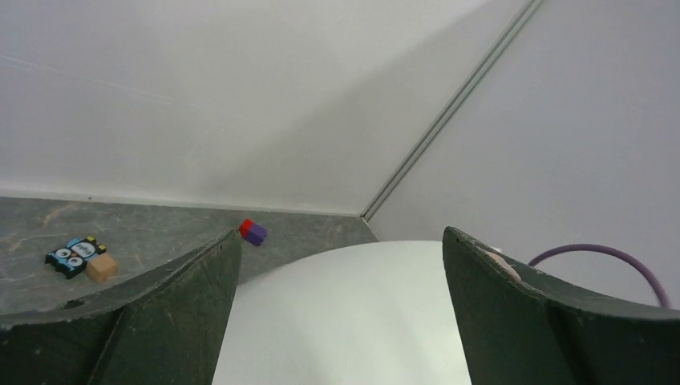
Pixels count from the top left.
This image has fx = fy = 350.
front-most of the spot at pixel (439, 191), the spot at pixel (624, 135) ... The spot at pixel (624, 135)
depth to the spot at pixel (111, 29) ... 51.7 centimetres
3D distance between the spot at pixel (624, 135) and the spot at pixel (227, 272) ... 86.5 centimetres
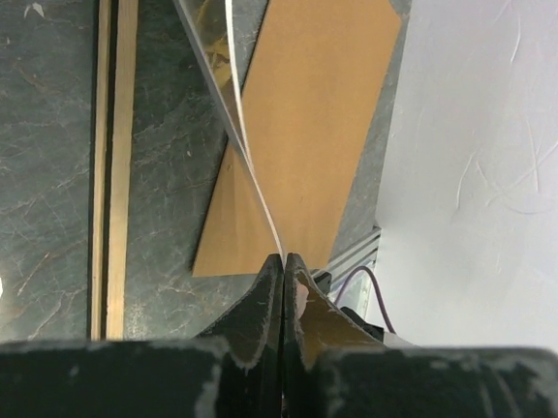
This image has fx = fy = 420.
front-most of the spot at pixel (281, 63), the spot at pixel (461, 179) ... The spot at pixel (281, 63)
depth to the spot at pixel (286, 21) ... 42.8 centimetres
3D distance between the spot at pixel (315, 298) and the spot at pixel (286, 21) ... 39.4 centimetres
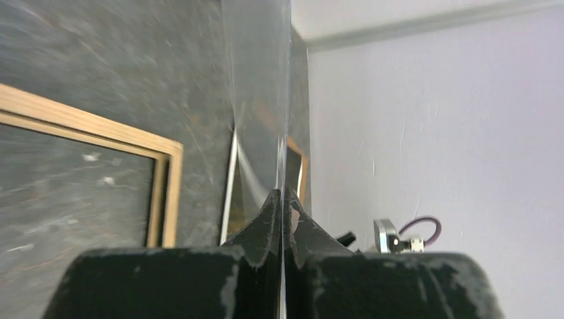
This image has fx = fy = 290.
front-most of the spot at pixel (220, 181), the spot at pixel (189, 227) ... The spot at pixel (189, 227)
depth to the spot at pixel (30, 126) ... 19.1 centimetres
3D distance between the spot at pixel (132, 14) and the spot at pixel (404, 246) ... 40.8 centimetres
